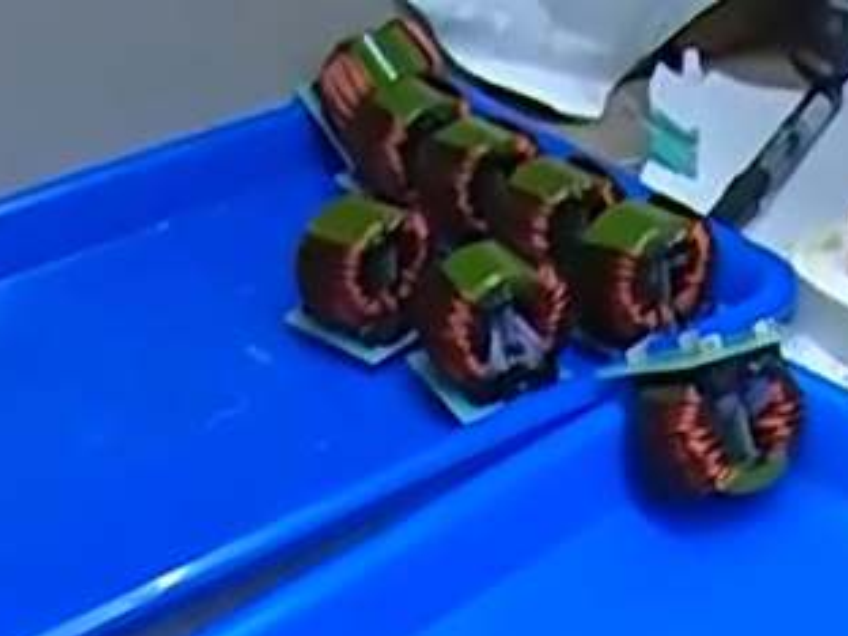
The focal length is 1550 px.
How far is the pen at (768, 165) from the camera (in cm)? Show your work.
Edges: (842, 84), (722, 222)
Actual size parallel to the image plane ≈ 7.6 cm
Apparent size = √((842 − 722)² + (222 − 84)²) = 183 px
Distance = focal length × actual size ÷ apparent size = 1550 × 7.6 ÷ 183 = 64.4 cm
